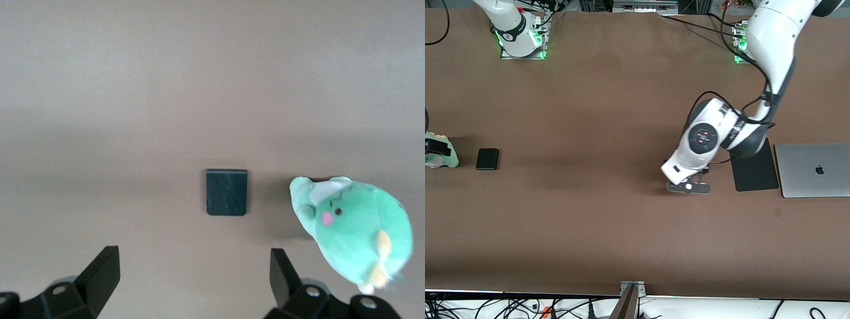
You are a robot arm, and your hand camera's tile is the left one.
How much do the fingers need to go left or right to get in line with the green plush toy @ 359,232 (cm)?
17.3 centimetres right to line up with the green plush toy @ 359,232.
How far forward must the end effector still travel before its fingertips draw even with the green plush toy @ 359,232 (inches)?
4.5 inches in the pointing direction.
